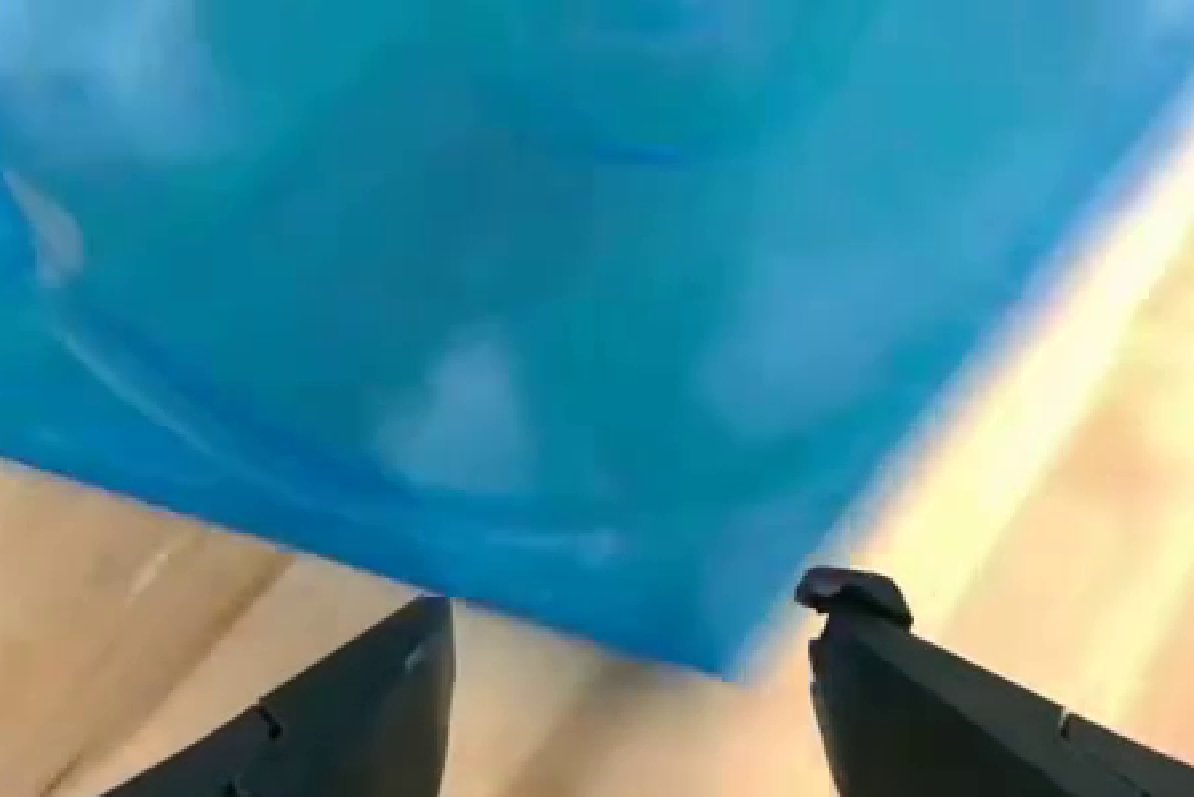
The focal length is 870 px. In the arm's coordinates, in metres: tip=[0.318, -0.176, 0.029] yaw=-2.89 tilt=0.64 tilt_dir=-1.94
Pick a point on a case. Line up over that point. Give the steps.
Case: at (499, 294)
Where the gripper would land: (563, 636)
Error right in the picture ≈ -0.012 m
Error up in the picture ≈ 0.051 m
Picture right, in the arm's axes = (cos(yaw), sin(yaw)) = (cos(-2.89), sin(-2.89)) = (-0.969, -0.249)
Picture up, in the arm's axes = (-sin(yaw), cos(yaw)) = (0.249, -0.969)
Move = error right × picture right + error up × picture up = -0.012 × (-0.969, -0.249) + 0.051 × (0.249, -0.969) = (0.024, -0.046) m
New position = tip + move = (0.318, -0.176) + (0.024, -0.046) = (0.342, -0.222) m
Distance to move = √(0.024² + (-0.046)²) = 0.052 m
Lined up already (within 0.02 m)? 0.052 ≥ 0.02, so no
